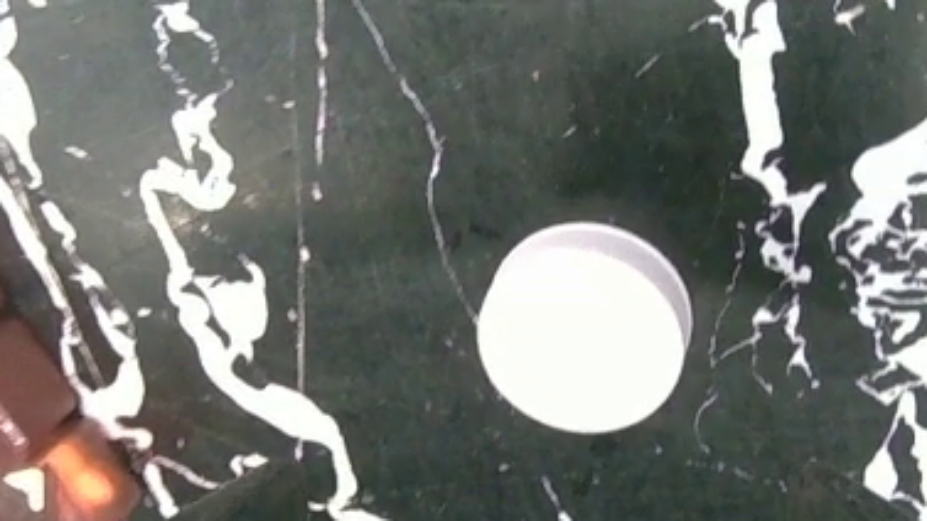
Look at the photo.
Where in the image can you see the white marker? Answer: I can't find the white marker in this picture.
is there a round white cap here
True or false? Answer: true
